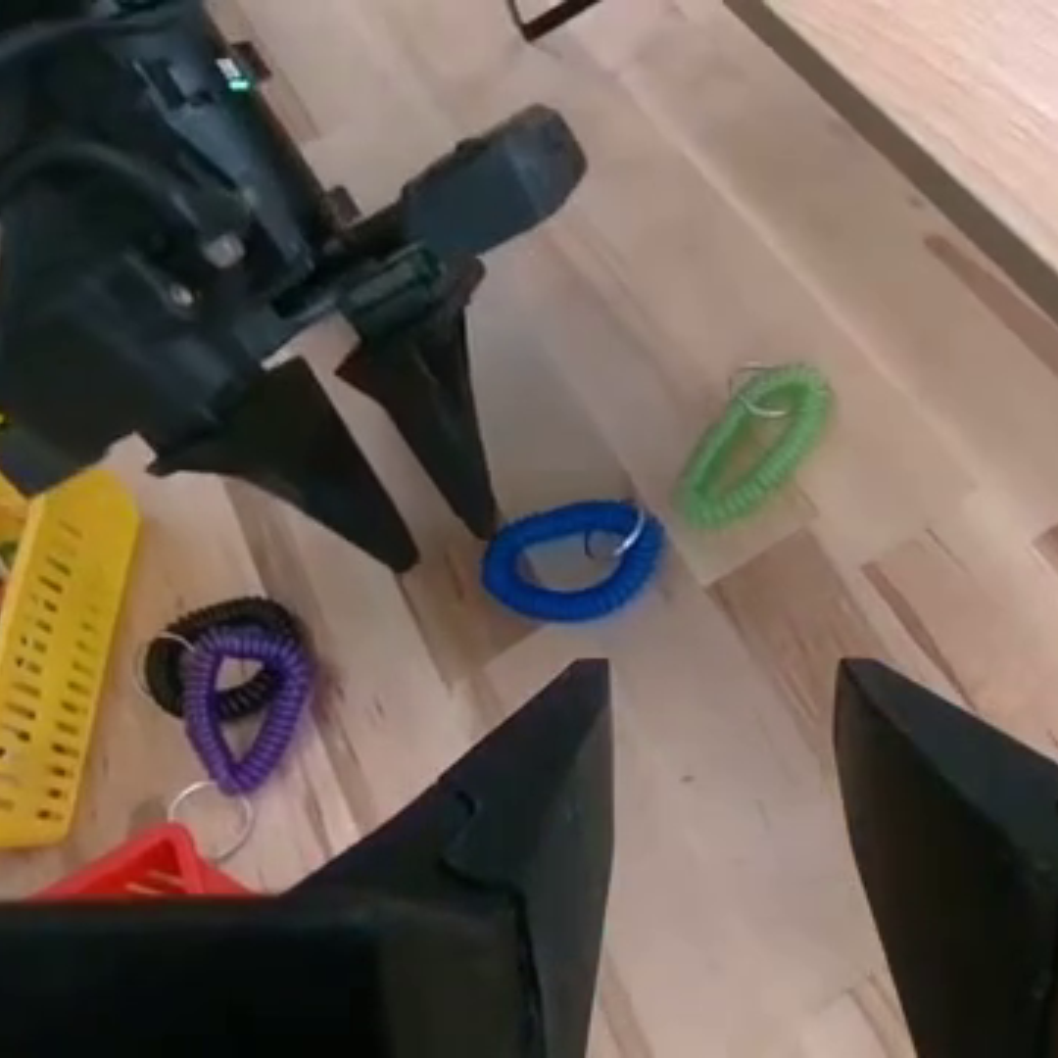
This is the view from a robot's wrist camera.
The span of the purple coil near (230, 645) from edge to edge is 0.038 m.
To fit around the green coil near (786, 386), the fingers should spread 0.031 m.
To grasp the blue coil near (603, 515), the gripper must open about 0.040 m.
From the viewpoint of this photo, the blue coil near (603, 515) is 0.317 m away.
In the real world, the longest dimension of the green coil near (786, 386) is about 0.067 m.
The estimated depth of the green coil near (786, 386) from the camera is 0.326 m.
